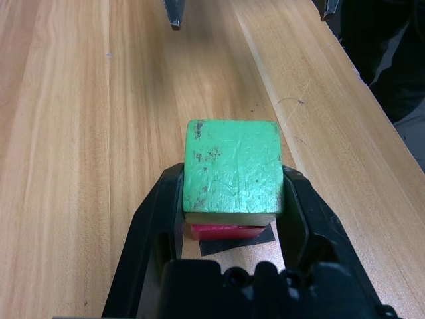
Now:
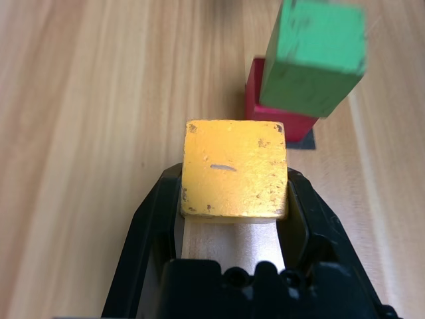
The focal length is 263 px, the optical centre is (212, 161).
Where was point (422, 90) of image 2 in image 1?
[368, 145]
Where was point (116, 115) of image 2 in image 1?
[52, 244]
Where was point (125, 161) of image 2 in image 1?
[64, 302]
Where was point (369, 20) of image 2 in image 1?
[301, 83]
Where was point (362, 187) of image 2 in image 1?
hidden
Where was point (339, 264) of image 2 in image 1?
on the gripper
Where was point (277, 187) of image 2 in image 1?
moved
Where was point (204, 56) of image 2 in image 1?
[142, 154]
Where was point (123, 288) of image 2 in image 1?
on the gripper
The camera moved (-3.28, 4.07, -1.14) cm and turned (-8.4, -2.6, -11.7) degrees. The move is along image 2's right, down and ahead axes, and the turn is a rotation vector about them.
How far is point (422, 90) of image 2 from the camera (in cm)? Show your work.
In image 1: (368, 145)
Lens distortion: small
Without the rotation = (368, 145) rotated by (8.4, 2.6, 11.7) degrees = (390, 140)
Shift in y = 140 − 90 = 50 px
Pixels from centre = 140 − 161 = -21 px
Depth = (focal length × move down − pixels from centre × move ahead) / shift = (263 × 4.07 − (-21) × (-1.14)) / 50 = (1070.41 − 23.94) / 50 = 1046.47 / 50 = 20.9 cm
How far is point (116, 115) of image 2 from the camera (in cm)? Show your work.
In image 1: (52, 244)
Lens distortion: small
Without the rotation = (52, 244) rotated by (8.4, 2.6, 11.7) degrees = (63, 171)
Shift in y = 171 − 115 = 56 px
Pixels from centre = 171 − 161 = 10 px
Depth = (focal length × move down − pixels from centre × move ahead) / shift = (263 × 4.07 − 10 × (-1.14)) / 56 = (1070.41 − (-11.4)) / 56 = 1081.81 / 56 = 19.3 cm
